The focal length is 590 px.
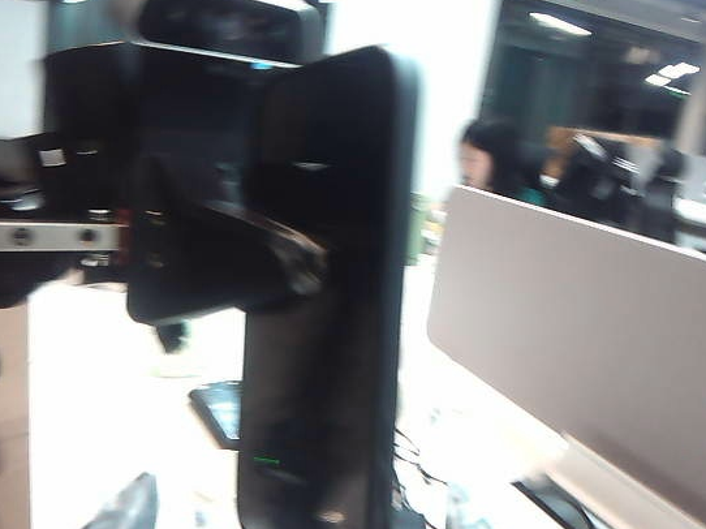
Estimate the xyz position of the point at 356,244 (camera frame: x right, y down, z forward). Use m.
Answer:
(0.001, -0.006, 0.170)

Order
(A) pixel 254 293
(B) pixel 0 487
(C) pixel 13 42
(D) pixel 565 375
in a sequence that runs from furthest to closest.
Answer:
(C) pixel 13 42 → (B) pixel 0 487 → (D) pixel 565 375 → (A) pixel 254 293

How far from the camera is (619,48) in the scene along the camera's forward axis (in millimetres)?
5426

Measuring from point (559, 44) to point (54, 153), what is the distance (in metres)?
5.69

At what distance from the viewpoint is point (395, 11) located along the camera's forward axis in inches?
181.87

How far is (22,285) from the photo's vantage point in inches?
8.42

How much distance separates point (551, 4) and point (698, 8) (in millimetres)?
1521

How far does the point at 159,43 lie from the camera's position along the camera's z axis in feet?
0.71

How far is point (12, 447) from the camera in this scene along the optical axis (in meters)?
2.02

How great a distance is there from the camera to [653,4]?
5374 mm

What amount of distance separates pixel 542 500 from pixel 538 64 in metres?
5.11

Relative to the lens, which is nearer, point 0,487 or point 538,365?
point 538,365

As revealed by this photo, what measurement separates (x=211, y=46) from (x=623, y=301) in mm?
711

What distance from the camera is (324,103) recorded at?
0.18 metres

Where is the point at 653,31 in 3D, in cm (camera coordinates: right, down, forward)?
(277.9, -215.4, 544.8)

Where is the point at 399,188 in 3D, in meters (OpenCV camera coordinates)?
(0.012, -0.020, 0.158)

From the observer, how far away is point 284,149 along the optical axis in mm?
199

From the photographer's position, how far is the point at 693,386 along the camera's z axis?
71.6 centimetres

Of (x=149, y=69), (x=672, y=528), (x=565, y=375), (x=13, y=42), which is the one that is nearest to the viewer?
(x=149, y=69)

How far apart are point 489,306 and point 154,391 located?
22.18 inches

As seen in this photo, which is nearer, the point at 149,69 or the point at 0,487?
the point at 149,69

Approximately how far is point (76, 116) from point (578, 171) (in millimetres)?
3732

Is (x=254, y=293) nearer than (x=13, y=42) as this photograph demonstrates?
Yes
